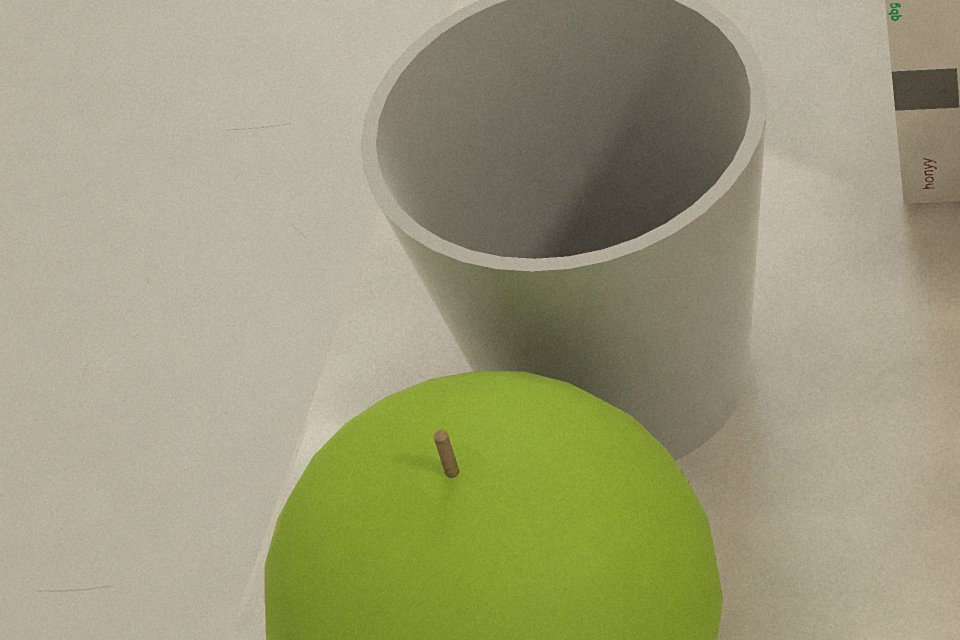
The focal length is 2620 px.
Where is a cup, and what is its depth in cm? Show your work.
Pixel: (581, 175)
Edges: (380, 208), (757, 235)
Size in the image = √((757 - 380)² + (235 - 208)²) = 378 px
Real size ≈ 7.3 cm
Depth = focal length × real size / size in the image = 2620 × 7.3 / 378 = 50.6 cm
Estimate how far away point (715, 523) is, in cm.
52.2
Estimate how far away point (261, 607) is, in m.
0.530
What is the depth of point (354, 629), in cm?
44.1
